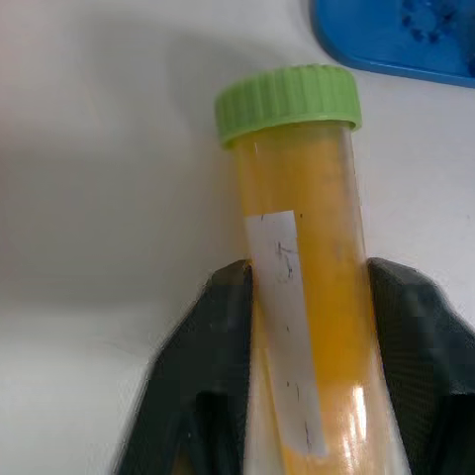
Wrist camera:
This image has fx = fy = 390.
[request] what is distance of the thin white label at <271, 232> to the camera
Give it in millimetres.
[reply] Close to 94 millimeters.
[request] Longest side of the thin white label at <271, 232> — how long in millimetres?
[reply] 62 millimeters, roughly.
